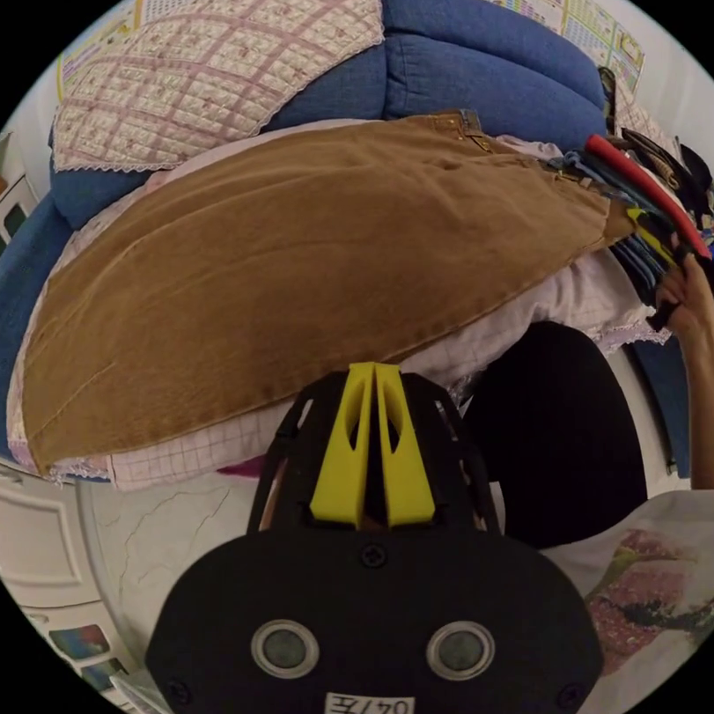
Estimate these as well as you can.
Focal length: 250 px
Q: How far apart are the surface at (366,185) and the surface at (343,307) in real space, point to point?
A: 27.0 centimeters.
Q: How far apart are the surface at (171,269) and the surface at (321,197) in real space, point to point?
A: 29.6 centimeters.
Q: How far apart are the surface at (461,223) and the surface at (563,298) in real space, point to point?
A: 23.7 centimeters.
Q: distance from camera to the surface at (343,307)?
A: 31.9 centimeters.
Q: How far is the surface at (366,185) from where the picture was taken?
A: 39.7 centimeters.
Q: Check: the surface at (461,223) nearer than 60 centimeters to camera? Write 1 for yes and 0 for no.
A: 1
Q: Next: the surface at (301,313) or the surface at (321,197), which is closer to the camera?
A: The surface at (301,313).
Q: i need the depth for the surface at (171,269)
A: 35.0 centimeters.
